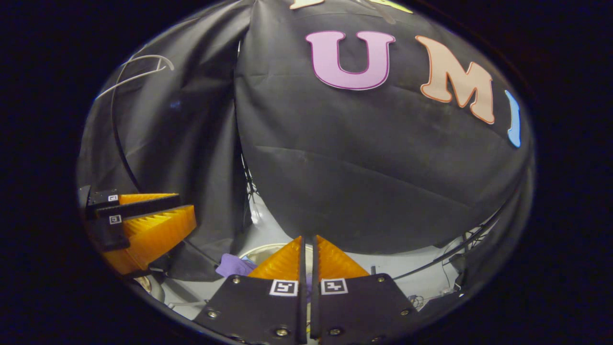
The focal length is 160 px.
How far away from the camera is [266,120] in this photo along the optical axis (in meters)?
0.544

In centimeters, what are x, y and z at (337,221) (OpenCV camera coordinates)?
(14.1, 24.2, 68.7)

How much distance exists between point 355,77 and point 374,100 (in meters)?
0.105

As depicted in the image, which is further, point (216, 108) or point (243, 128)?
point (243, 128)

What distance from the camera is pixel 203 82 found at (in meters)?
0.362

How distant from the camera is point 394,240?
24.14 inches

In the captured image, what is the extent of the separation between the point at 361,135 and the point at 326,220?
481mm

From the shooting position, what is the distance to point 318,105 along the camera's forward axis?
0.463 metres

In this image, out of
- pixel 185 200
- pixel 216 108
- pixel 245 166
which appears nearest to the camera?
pixel 216 108

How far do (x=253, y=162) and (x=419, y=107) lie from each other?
71.2cm

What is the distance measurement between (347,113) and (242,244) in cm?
110.0

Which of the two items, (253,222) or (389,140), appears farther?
(253,222)

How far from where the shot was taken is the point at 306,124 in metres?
0.510

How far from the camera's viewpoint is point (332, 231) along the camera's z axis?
2.431 ft

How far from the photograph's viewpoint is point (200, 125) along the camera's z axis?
17.61 inches

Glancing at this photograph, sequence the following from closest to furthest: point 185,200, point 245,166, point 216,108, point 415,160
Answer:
1. point 415,160
2. point 216,108
3. point 185,200
4. point 245,166

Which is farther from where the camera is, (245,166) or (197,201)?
(245,166)

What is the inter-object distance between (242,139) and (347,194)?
526mm

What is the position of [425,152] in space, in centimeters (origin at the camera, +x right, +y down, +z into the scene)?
(38.6, -8.7, 38.2)

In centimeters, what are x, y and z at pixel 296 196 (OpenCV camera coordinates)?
(-5.1, 10.9, 70.7)

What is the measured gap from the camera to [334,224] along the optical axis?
0.707 m

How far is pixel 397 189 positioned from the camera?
0.487 meters

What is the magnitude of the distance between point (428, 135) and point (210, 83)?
802mm
